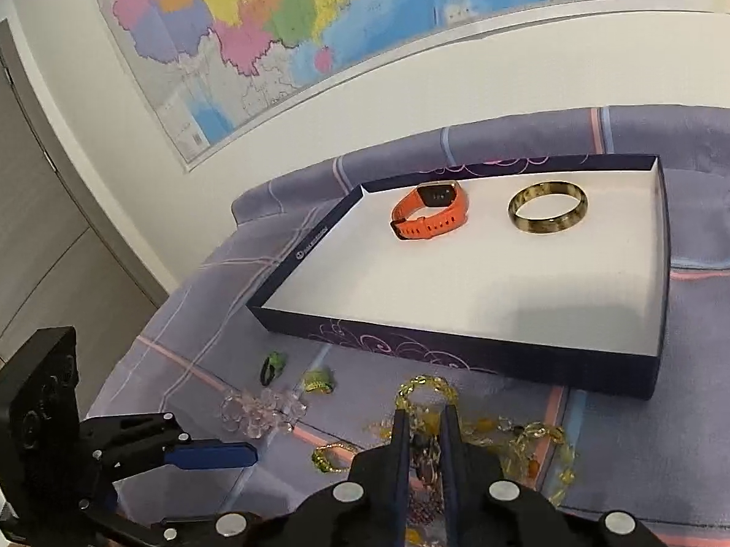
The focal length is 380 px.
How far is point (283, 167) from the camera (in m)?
0.55
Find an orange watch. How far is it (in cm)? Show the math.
Location: (445, 195)
Edges: (391, 223), (466, 197)
Size in the image = sqrt((466 - 391)^2 + (223 - 197)^2) = 79 px
Real size: about 6.8 cm
Distance = focal length * real size / size in the image = 380 * 6.8 / 79 = 32.7 cm
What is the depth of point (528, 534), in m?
0.06
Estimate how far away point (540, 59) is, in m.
0.28
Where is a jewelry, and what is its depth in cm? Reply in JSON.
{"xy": [560, 222], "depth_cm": 24.3}
